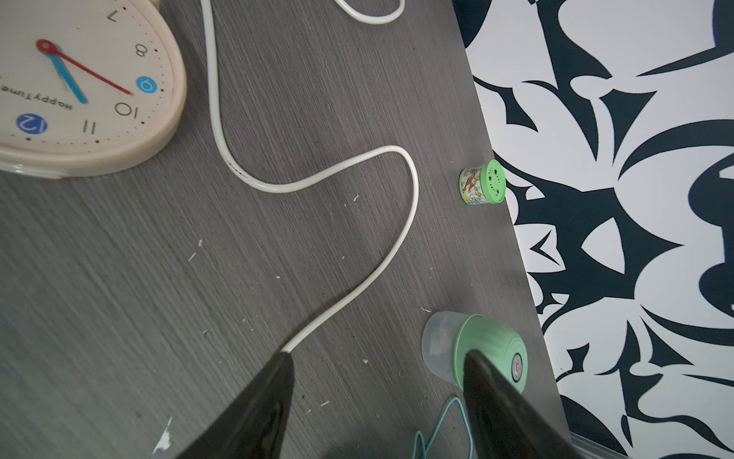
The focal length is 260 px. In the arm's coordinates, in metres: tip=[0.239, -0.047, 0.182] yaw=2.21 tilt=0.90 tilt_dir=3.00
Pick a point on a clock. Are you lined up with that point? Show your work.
Clock: pixel (93, 74)
Going straight down, the gripper lands at: (373, 365)
Offset right in the image ≈ -0.096 m
Offset up in the image ≈ 0.135 m
Image right, in the arm's axes = (cos(yaw), sin(yaw)) = (cos(2.21), sin(2.21)) = (-0.597, 0.803)
Image up, in the arm's axes = (-sin(yaw), cos(yaw)) = (-0.803, -0.597)
Move = offset right × image right + offset up × image up = -0.096 × (-0.597, 0.803) + 0.135 × (-0.803, -0.597) = (-0.051, -0.158) m
Target = tip + move = (0.239, -0.047) + (-0.051, -0.158) = (0.188, -0.205) m
Length of the move = √((-0.051)² + (-0.158)²) = 0.166 m
Lined up (within 0.02 m)? 0.166 ≥ 0.02, so no
